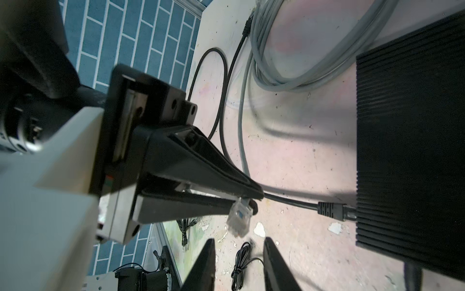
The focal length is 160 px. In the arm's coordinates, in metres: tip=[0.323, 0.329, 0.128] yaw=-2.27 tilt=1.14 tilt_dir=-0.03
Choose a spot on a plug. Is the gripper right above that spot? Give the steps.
Plug: pixel (239, 217)
Going straight down, the gripper lands at: (327, 231)
Gap right in the image ≈ 0.007 m (as if seen from straight overhead; perspective puts the point's pixel left of the landing spot)
Gap up in the image ≈ 0.015 m
Image right, in the arm's axes = (cos(yaw), sin(yaw)) = (cos(-2.27), sin(-2.27)) = (-0.644, -0.765)
Image up, in the arm's axes = (-sin(yaw), cos(yaw)) = (0.765, -0.644)
Move = gap right × image right + gap up × image up = 0.007 × (-0.644, -0.765) + 0.015 × (0.765, -0.644) = (0.007, -0.015) m
Goal = tip + move = (0.323, 0.329) + (0.007, -0.015) = (0.330, 0.314) m
Length of the move = √(0.007² + (-0.015)²) = 0.017 m
Lined up (within 0.02 m)? 0.017 < 0.02, so yes
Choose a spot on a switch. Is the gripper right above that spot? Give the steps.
Switch: pixel (412, 151)
Going straight down, the gripper lands at: (327, 231)
Gap right in the image ≈ 0.075 m
Gap up in the image ≈ 0.051 m
Image right, in the arm's axes = (cos(yaw), sin(yaw)) = (cos(-2.27), sin(-2.27)) = (-0.644, -0.765)
Image up, in the arm's axes = (-sin(yaw), cos(yaw)) = (0.765, -0.644)
Move = gap right × image right + gap up × image up = 0.075 × (-0.644, -0.765) + 0.051 × (0.765, -0.644) = (-0.009, -0.090) m
Goal = tip + move = (0.323, 0.329) + (-0.009, -0.090) = (0.314, 0.239) m
Length of the move = √((-0.009)² + (-0.090)²) = 0.090 m
Lined up (within 0.02 m)? 0.090 ≥ 0.02, so no
